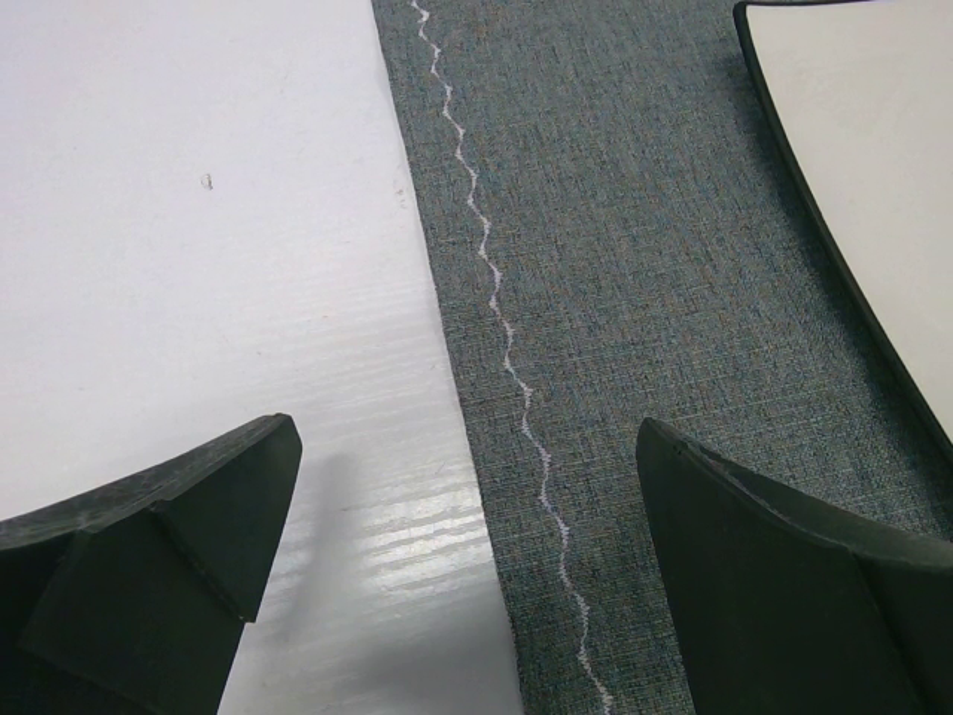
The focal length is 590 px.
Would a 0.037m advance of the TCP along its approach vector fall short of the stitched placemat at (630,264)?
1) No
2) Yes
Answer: 2
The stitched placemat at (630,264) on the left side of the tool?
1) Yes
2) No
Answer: 2
